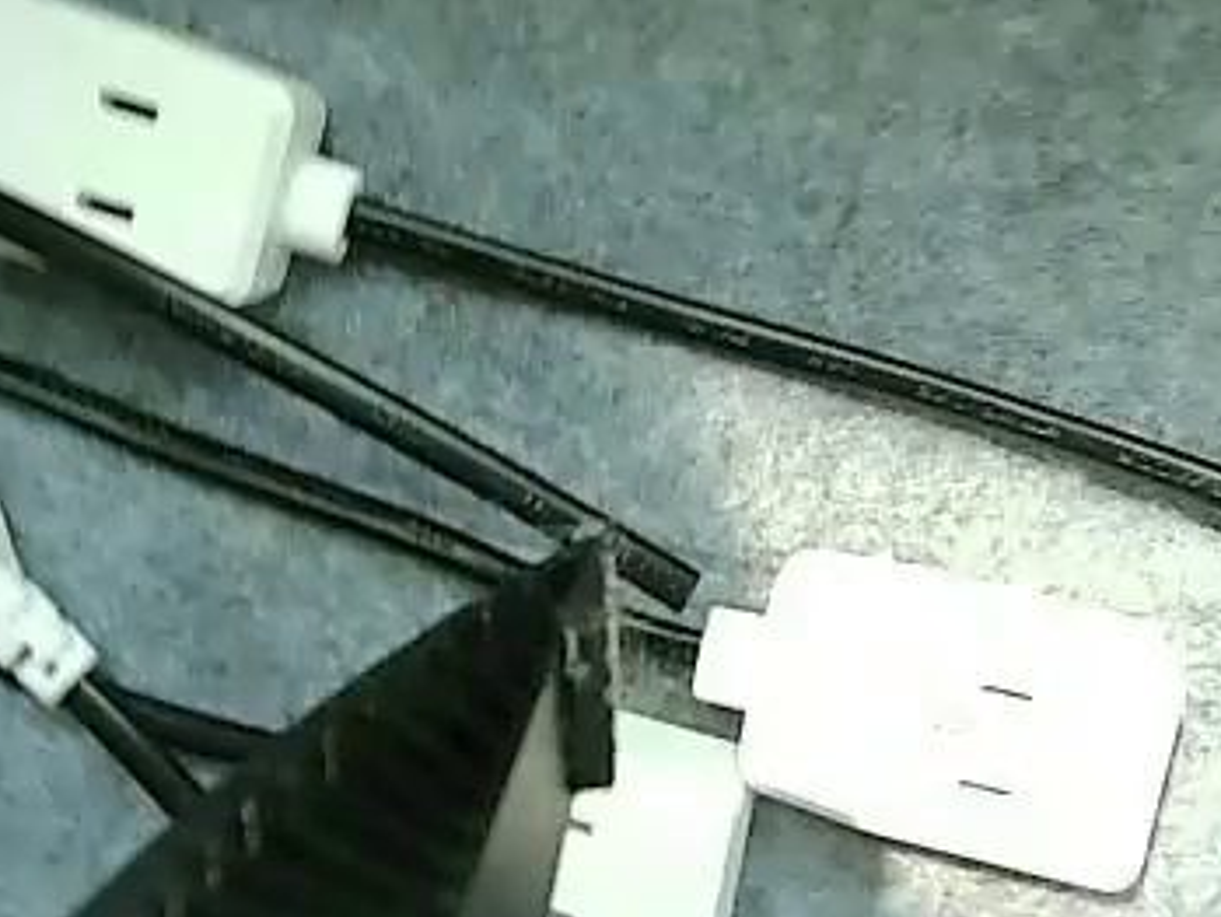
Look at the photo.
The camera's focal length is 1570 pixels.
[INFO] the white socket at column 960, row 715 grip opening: 4 cm.
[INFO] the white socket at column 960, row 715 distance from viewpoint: 20 cm.
